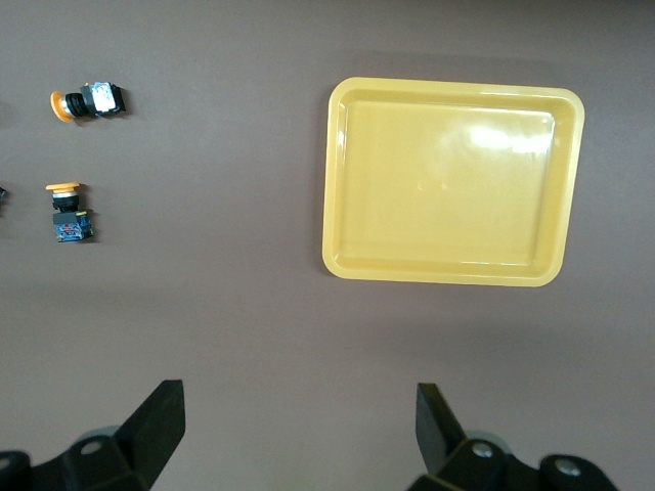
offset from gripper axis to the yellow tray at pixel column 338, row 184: Right by 1 inch / up by 4 inches.
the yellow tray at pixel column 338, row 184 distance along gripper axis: 15 inches.
